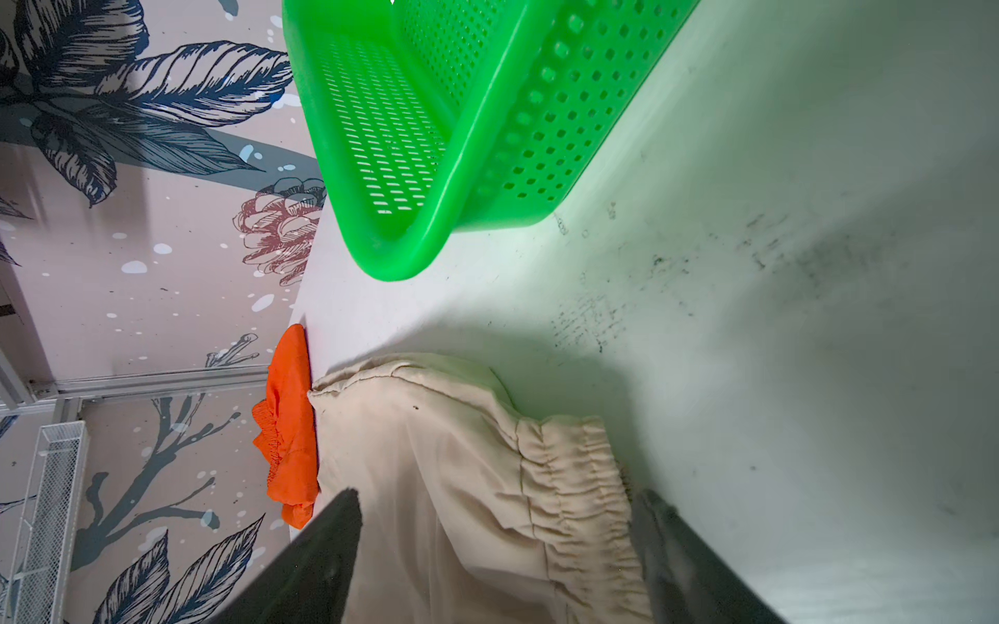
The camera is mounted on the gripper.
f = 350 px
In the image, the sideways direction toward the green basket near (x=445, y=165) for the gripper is left.
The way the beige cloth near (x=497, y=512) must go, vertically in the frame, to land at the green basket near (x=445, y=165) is up.
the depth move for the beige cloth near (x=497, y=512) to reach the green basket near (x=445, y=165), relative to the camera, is closer
